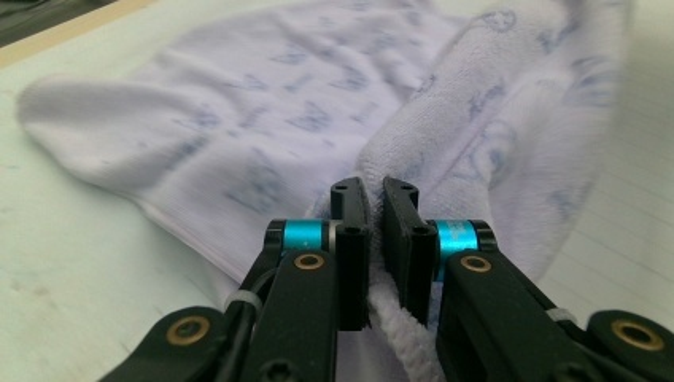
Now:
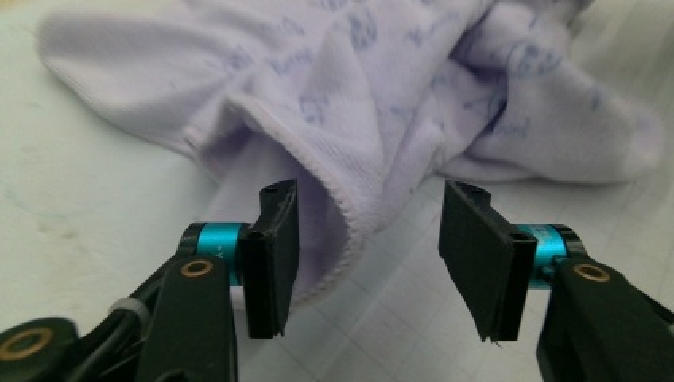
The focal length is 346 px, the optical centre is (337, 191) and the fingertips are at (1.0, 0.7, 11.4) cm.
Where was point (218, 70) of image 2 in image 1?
[186, 128]
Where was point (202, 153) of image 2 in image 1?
[164, 211]
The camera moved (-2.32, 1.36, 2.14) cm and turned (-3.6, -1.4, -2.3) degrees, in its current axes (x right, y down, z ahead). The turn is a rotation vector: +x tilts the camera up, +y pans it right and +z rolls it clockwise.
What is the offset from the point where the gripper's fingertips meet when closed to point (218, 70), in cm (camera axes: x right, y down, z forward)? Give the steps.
Match in image 1: (186, 128)
Lens distortion: small
Corrected for the turn = (186, 128) rotated by (3.6, 1.4, 2.3) degrees = (197, 100)
Disparity in y = 100 − 70 = 30 px
Pixels from centre = 100 − 191 = -91 px
Depth = (focal length × move down − pixels from centre × move ahead) / disparity = (346 × 1.36 − (-91) × 2.14) / 30 = (470.56 − (-194.74)) / 30 = 665.3 / 30 = 22.2 cm
Right of the camera = (x − centre x) × depth / focal length = (218 − 337) × 22.2 / 346 = -7.6 cm
Down from the camera = (y − centre y) × depth / focal length = (70 − 191) × 22.2 / 346 = -7.8 cm
From the fingertips = (right, down, depth) − fingertips = (-7.6, -7.8, 22.2) − (1.0, 0.7, 11.4) = (-8.6, -8.5, 10.8) cm
Would the fingertips close on that exact spot? no
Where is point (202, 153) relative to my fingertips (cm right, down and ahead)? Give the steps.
Match in image 1: (164, 211)
Lens distortion: small
Corrected for the turn = (164, 211) rotated by (3.6, 1.4, 2.3) degrees = (174, 182)
Disparity in y = 182 − 153 = 29 px
Pixels from centre = 182 − 191 = -9 px
Depth = (focal length × move down − pixels from centre × move ahead) / disparity = (346 × 1.36 − (-9) × 2.14) / 29 = (470.56 − (-19.26)) / 29 = 489.82 / 29 = 16.9 cm
Right of the camera = (x − centre x) × depth / focal length = (202 − 337) × 16.9 / 346 = -6.6 cm
Down from the camera = (y − centre y) × depth / focal length = (153 − 191) × 16.9 / 346 = -1.9 cm
From the fingertips = (right, down, depth) − fingertips = (-6.6, -1.9, 16.9) − (1.0, 0.7, 11.4) = (-7.6, -2.6, 5.5) cm
Would the fingertips close on that exact spot? no
